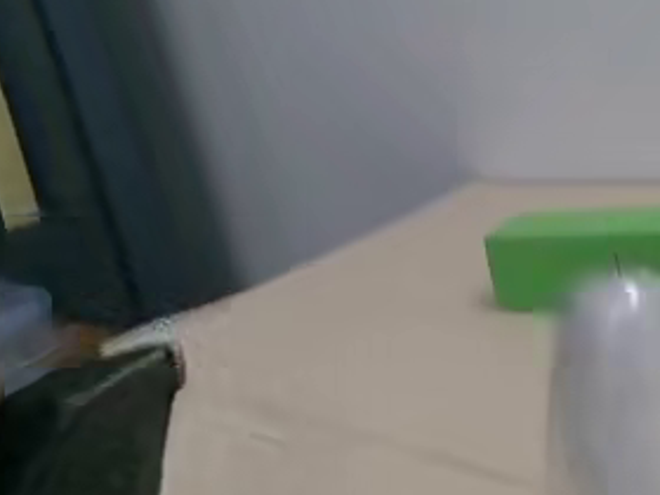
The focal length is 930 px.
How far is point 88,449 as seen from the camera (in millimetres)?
77

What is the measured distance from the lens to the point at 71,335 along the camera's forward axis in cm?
103.3

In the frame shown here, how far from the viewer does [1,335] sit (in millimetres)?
914

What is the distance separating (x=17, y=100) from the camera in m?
1.038

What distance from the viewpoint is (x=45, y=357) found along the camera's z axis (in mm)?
955

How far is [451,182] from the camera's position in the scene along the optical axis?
91.5 cm
